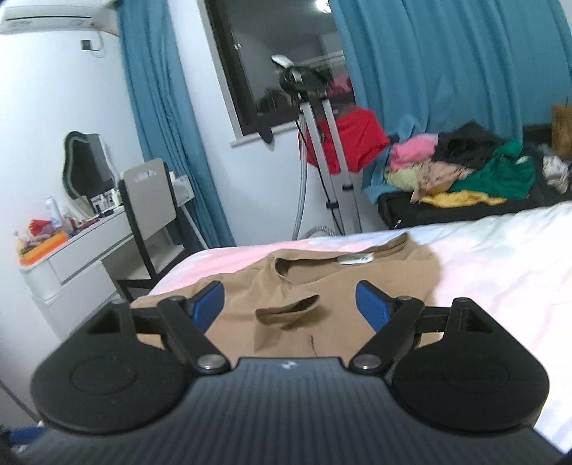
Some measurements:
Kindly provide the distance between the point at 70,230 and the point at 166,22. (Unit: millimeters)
1561 millimeters
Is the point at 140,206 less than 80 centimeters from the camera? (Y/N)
N
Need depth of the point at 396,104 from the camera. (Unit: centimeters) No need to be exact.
125 centimeters
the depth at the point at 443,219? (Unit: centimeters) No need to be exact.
87 centimeters
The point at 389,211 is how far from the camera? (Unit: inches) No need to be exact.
42 inches
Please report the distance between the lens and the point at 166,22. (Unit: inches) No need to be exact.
54 inches
